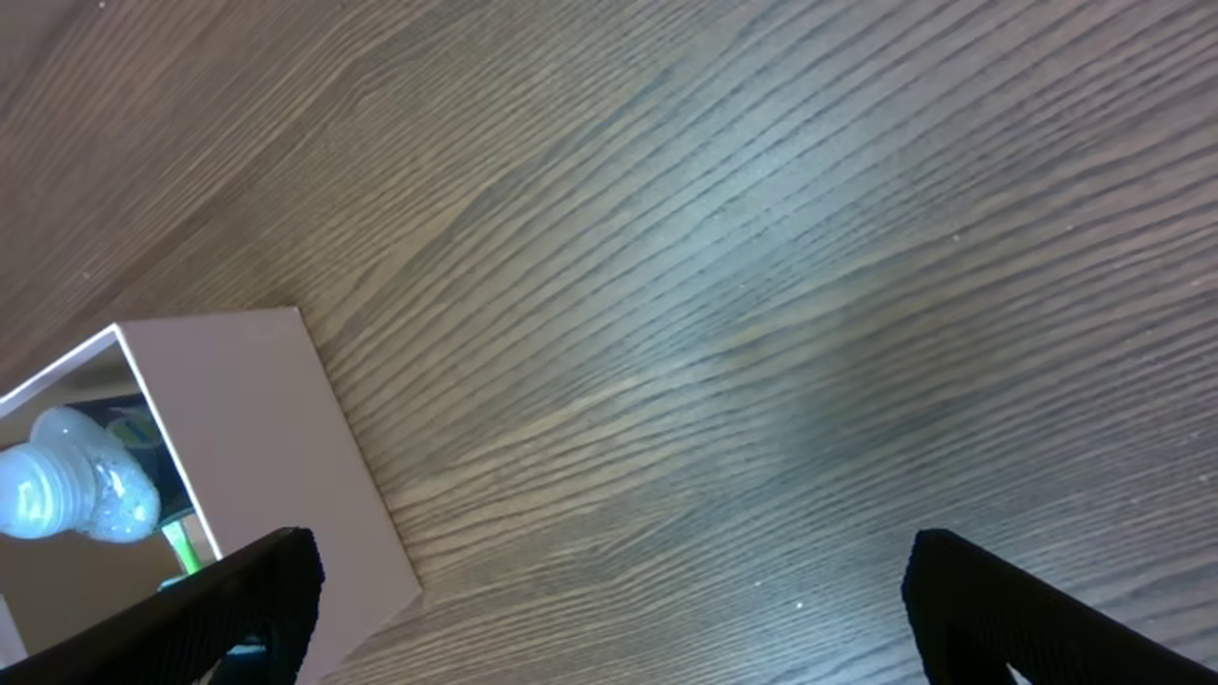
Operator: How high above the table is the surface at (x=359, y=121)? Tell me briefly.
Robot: It's 0.0 cm up.
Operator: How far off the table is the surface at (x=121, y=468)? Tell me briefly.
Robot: It's 9.8 cm up.
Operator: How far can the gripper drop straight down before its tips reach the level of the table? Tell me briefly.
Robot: The tips are 20.6 cm up.
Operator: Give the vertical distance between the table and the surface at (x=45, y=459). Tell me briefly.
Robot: It's 11.7 cm up.
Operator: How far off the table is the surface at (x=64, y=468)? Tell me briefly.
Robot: Its height is 11.4 cm.
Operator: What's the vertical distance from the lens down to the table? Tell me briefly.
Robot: It's 29.1 cm up.
